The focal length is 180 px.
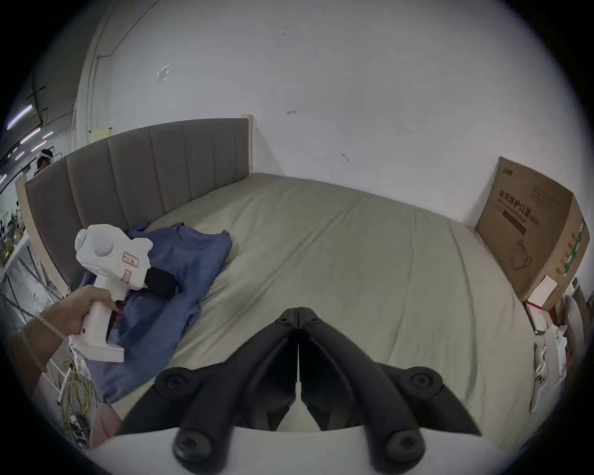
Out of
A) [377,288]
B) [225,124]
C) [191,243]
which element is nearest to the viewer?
[377,288]

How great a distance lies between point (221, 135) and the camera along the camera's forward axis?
2.367ft

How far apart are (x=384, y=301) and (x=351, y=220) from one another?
33.6 centimetres

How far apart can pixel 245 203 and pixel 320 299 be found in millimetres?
487

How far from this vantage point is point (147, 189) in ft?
1.528

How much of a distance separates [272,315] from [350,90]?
99.8 centimetres

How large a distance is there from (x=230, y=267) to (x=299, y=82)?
980 mm

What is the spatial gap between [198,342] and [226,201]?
21.87 inches

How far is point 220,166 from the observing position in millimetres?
788

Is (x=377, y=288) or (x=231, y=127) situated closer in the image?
(x=377, y=288)

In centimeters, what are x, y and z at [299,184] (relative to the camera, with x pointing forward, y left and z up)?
(88.9, -1.6, 27.7)

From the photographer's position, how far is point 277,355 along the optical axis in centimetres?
6.8

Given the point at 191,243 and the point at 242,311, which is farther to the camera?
the point at 191,243

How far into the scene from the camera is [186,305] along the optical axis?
26.7 cm

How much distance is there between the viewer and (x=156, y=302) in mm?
261

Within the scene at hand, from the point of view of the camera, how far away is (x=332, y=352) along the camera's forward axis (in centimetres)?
6.3

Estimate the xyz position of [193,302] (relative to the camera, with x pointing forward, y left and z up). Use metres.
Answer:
(0.278, 0.193, -0.120)

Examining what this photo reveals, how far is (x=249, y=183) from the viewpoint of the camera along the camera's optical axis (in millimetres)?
869

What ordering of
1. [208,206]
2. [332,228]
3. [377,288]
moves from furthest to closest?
[208,206] → [332,228] → [377,288]

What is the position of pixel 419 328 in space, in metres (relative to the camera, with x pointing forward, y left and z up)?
(0.257, -0.239, -0.176)

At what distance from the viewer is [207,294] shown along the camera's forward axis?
0.994 feet

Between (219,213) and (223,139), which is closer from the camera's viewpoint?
(219,213)

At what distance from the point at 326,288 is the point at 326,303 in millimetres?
36
